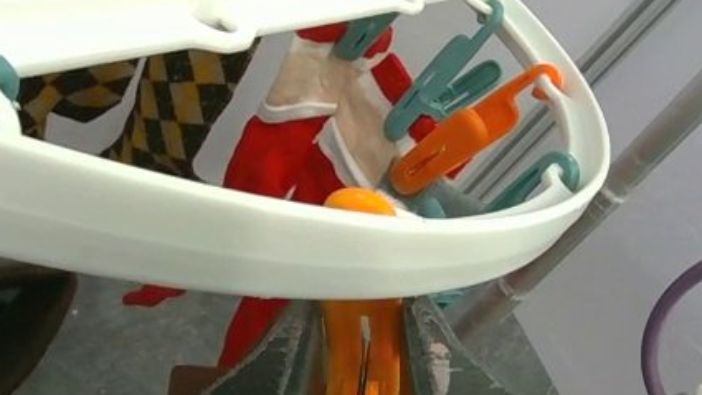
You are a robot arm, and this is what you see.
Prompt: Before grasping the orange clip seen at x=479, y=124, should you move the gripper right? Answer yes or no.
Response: yes

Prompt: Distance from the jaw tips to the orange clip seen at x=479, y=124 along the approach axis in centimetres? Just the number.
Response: 10.4

